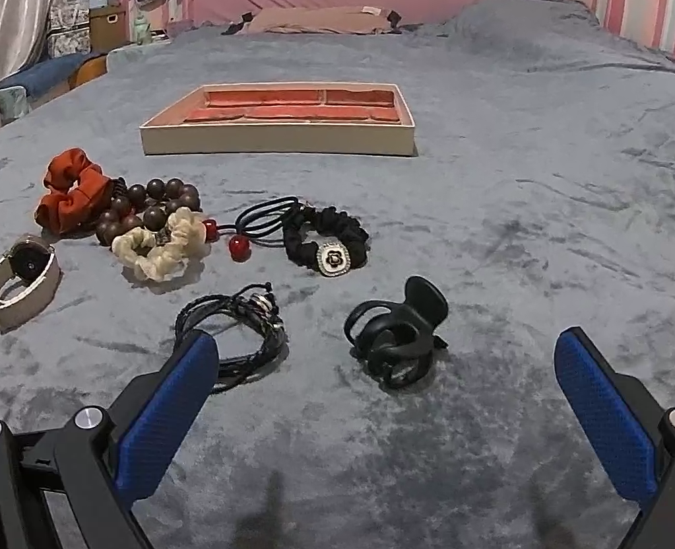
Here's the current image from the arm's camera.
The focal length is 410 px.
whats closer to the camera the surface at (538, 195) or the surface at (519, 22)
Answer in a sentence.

Of the two, the surface at (538, 195) and the surface at (519, 22), the one nearest the camera is the surface at (538, 195).

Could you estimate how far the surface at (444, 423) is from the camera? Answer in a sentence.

From the lens, the surface at (444, 423) is about 7.5 inches away.

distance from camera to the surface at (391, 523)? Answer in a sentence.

The distance between the lens and the surface at (391, 523) is 5.8 inches.

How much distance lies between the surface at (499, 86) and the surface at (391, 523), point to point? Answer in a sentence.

A string stretched from the surface at (499, 86) to the surface at (391, 523) would measure 34.0 inches.

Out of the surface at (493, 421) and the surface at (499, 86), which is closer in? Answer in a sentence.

In the comparison between the surface at (493, 421) and the surface at (499, 86), the closer to the camera is the surface at (493, 421).

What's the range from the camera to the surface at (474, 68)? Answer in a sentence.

The camera sees the surface at (474, 68) at a depth of 37.0 inches.

